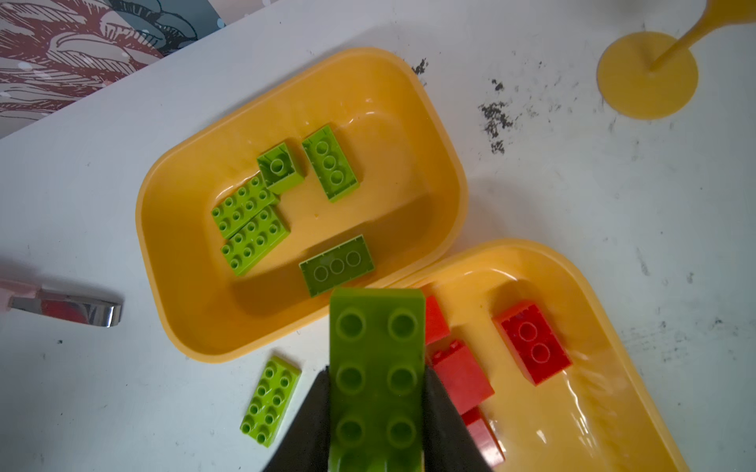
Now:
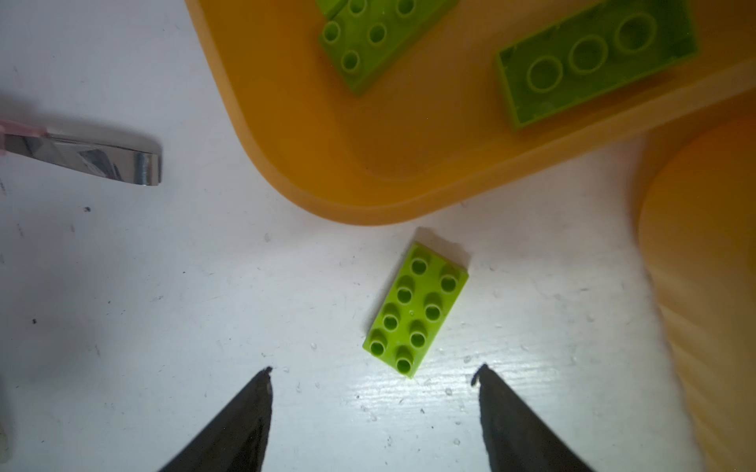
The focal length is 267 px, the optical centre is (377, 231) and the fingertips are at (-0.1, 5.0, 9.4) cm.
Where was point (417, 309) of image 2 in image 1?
[269, 399]
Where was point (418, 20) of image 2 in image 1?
[265, 248]
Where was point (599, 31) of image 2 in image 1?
[340, 256]
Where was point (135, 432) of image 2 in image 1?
out of view
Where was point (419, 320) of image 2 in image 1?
[271, 406]
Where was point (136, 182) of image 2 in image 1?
[101, 325]
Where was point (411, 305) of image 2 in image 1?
[265, 397]
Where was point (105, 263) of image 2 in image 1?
[64, 383]
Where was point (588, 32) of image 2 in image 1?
[336, 257]
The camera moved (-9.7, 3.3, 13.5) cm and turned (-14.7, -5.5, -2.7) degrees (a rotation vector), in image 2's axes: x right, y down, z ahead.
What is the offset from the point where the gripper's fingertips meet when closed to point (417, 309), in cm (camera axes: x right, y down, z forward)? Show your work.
Same point in image 1: (269, 399)
Lens distortion: small
Without the rotation = (269, 399) rotated by (14.7, 5.5, 2.7) degrees = (303, 308)
Parallax in x = 303 - 417 = -114 px
Pixels from centre = 303 - 377 = -74 px
Depth = (focal length * move right - pixels from centre * move ahead) / parallax = (267 * (-9.7) - (-74) * 13.5) / (-114) = (-2589.9 - (-999)) / (-114) = -1590.9 / (-114) = 14.0 cm
Right of the camera ~ 2.1 cm
Down from the camera ~ 3.8 cm
Offset = (right, down, depth) - fingertips = (2.1, 3.8, 14.0) - (-0.1, 5.0, 9.4) = (2.2, -1.2, 4.6) cm
Between the fingers? no
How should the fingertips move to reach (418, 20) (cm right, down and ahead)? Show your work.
Same point in image 1: (265, 248)
Lens distortion: small, but non-square pixels can throw off triangulation
Depth by eye ~ 11.9 cm
Right of the camera ~ 1.9 cm
Down from the camera ~ -8.8 cm
Offset = (right, down, depth) - fingertips = (1.9, -8.8, 11.9) - (-0.1, 5.0, 9.4) = (2.0, -13.8, 2.5) cm
Between the fingers? no
